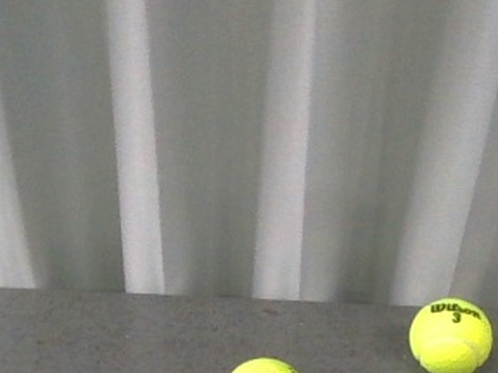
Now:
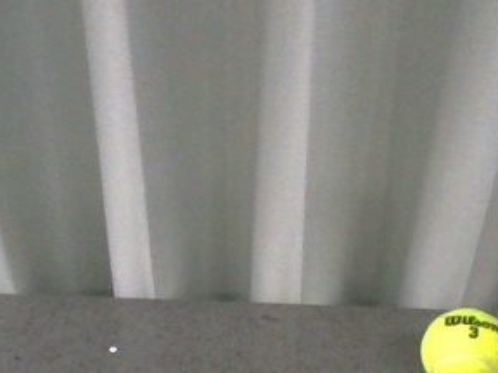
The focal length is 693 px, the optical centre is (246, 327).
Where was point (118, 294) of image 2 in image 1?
[130, 290]
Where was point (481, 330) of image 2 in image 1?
[463, 316]
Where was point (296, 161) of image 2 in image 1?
[296, 166]
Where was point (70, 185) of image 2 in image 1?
[88, 188]
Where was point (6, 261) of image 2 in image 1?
[27, 258]
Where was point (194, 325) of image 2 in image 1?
[200, 317]
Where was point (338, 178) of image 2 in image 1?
[333, 183]
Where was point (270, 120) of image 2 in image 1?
[273, 128]
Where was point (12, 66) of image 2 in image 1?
[41, 78]
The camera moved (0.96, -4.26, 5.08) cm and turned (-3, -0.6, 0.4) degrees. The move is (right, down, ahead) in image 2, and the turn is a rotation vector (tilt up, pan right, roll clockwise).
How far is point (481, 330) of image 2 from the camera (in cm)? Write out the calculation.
In image 1: (463, 316)
Lens distortion: small
With the camera's turn undone = (463, 316) rotated by (3, 0.6, -0.4) degrees = (471, 278)
Disparity in y = 278 - 330 = -52 px
Pixels from centre = 278 - 327 = -49 px
Depth = (focal length * move down - pixels from centre * move ahead) / disparity = (693 * (-4.26) - (-49) * 5.08) / (-52) = (-2952.18 - (-248.92)) / (-52) = -2703.26 / (-52) = 52.0 cm
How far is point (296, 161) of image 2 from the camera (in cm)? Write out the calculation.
In image 1: (296, 166)
Lens distortion: small
With the camera's turn undone = (296, 166) rotated by (3, 0.6, -0.4) degrees = (303, 127)
Disparity in y = 127 - 161 = -34 px
Pixels from centre = 127 - 327 = -200 px
Depth = (focal length * move down - pixels from centre * move ahead) / disparity = (693 * (-4.26) - (-200) * 5.08) / (-34) = (-2952.18 - (-1016)) / (-34) = -1936.18 / (-34) = 56.9 cm
